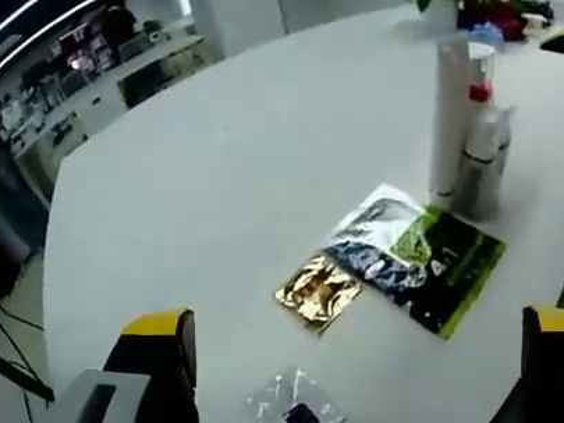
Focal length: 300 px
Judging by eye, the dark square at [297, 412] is 7.7 inches from the camera.
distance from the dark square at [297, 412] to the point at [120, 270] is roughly 11.5 inches
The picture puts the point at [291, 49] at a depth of 35.2 inches.
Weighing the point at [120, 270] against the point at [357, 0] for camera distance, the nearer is the point at [120, 270].
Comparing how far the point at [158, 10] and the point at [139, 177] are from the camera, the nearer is the point at [139, 177].
